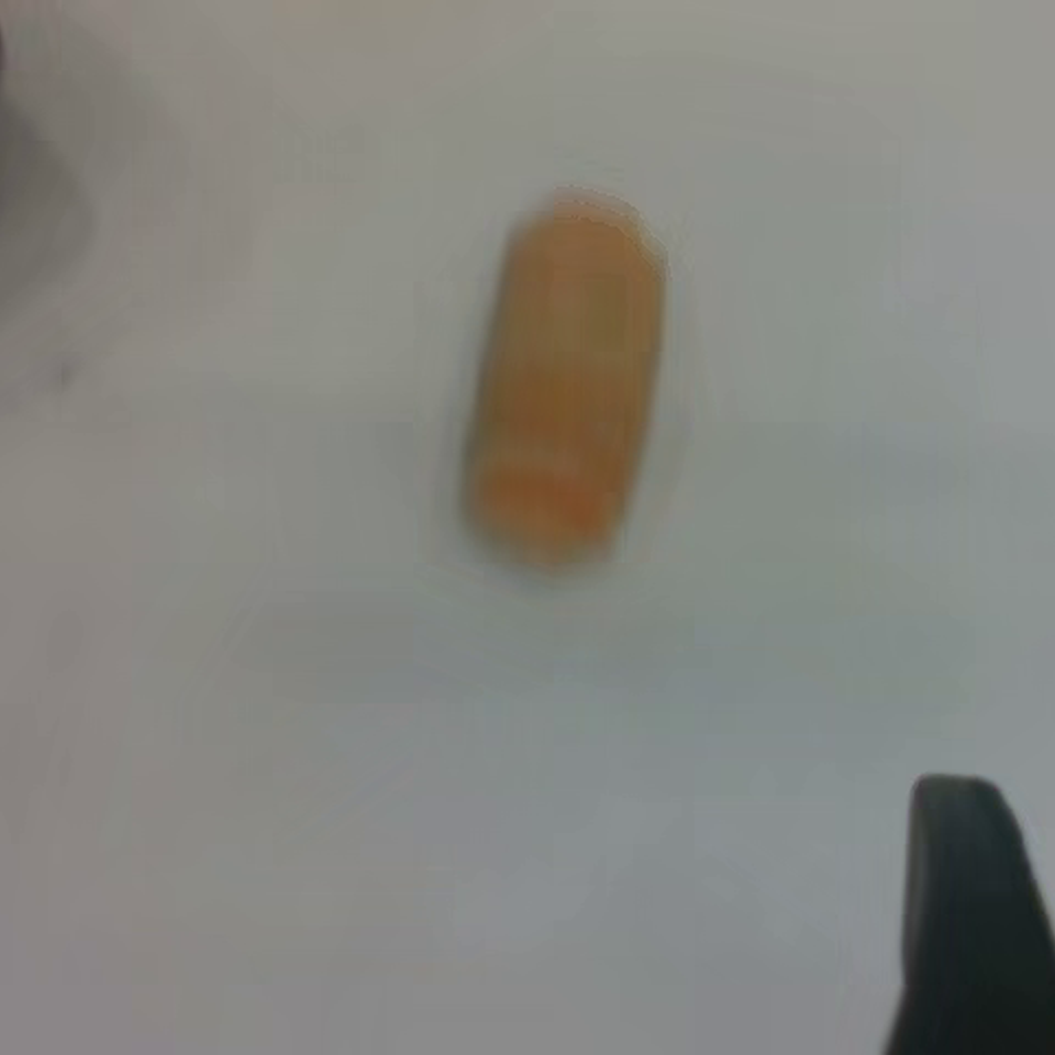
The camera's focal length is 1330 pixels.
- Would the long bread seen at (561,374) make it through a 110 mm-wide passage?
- yes
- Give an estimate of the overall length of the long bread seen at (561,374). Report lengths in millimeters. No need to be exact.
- about 143 mm
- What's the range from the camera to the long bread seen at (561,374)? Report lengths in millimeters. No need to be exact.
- about 470 mm
